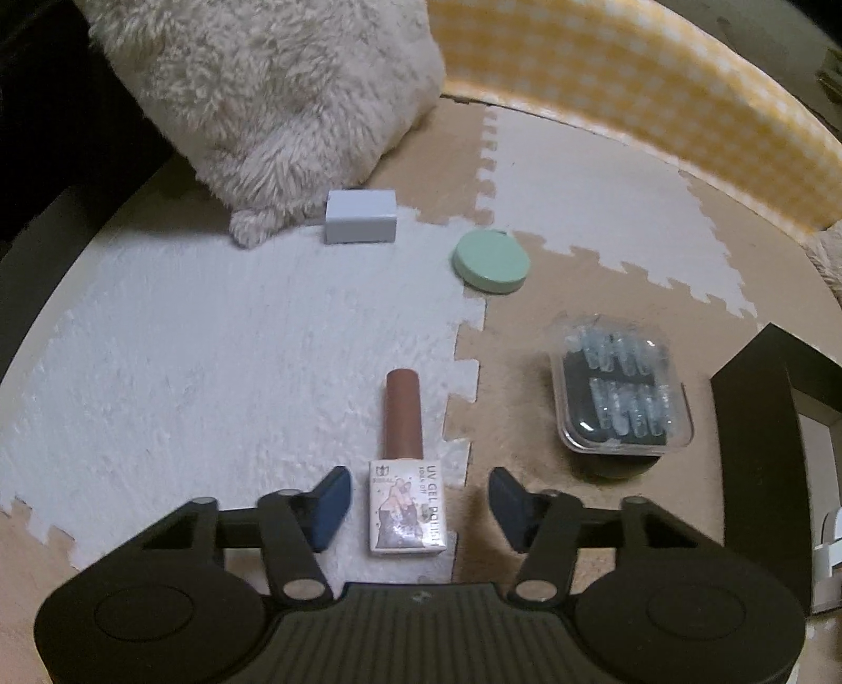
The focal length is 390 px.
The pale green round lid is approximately 49 millimeters in width.
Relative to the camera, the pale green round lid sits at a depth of 239 millimeters.
